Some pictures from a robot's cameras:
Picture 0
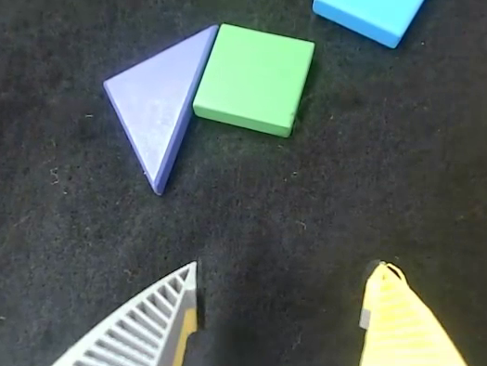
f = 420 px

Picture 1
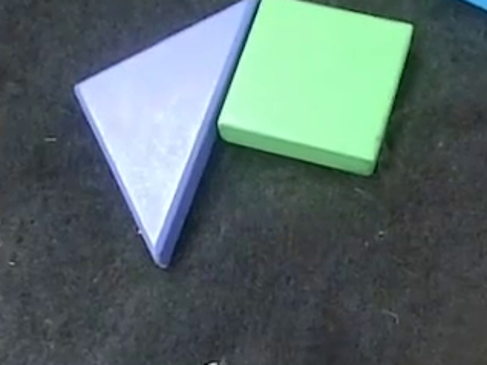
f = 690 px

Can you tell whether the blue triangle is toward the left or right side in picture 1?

Left

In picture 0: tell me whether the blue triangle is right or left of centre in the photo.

Left

